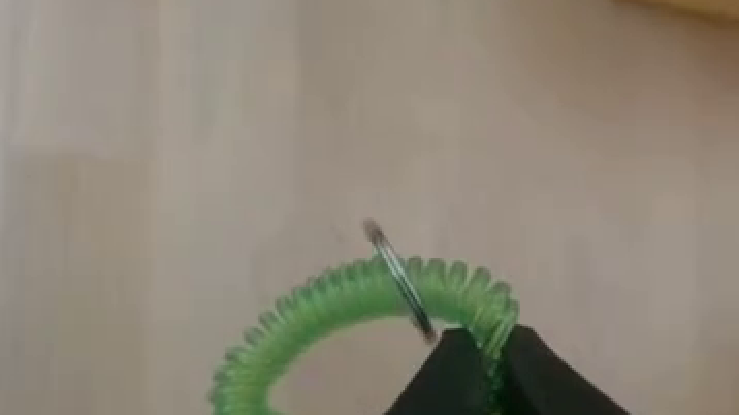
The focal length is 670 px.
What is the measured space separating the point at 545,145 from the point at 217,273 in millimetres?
122

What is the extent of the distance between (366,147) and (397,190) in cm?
1.9

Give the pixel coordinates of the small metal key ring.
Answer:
(401, 283)

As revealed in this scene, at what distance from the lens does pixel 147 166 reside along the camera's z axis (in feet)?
0.765

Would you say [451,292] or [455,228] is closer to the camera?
[451,292]

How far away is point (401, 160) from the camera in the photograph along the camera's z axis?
0.770 feet

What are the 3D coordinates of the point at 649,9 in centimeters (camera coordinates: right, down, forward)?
(10.3, -7.3, 24.5)

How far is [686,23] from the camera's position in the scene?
0.800 feet

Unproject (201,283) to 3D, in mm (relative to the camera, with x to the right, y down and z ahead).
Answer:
(-56, 26, 227)

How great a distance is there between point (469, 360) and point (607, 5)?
0.641 ft

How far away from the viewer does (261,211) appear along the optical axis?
232mm

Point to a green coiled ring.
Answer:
[349, 360]

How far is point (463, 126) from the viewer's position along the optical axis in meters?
0.237

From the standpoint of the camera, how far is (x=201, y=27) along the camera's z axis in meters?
0.243

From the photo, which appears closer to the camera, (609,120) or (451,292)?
(451,292)

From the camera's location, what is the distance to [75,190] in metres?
0.232

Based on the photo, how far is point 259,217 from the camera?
0.761ft

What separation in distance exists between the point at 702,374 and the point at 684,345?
0.040 ft
